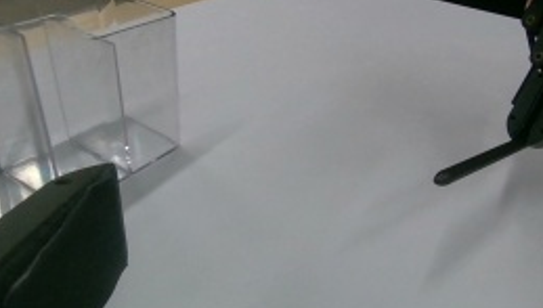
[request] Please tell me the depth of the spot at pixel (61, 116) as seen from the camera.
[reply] About 20.9 cm.
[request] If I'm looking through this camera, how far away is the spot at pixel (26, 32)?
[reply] About 18.0 cm.
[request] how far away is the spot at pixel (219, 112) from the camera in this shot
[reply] About 33.1 cm.
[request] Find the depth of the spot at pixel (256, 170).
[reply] About 27.7 cm.
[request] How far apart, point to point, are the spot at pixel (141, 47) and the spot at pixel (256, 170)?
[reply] About 9.7 cm.
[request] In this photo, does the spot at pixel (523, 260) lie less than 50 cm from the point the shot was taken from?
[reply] Yes.
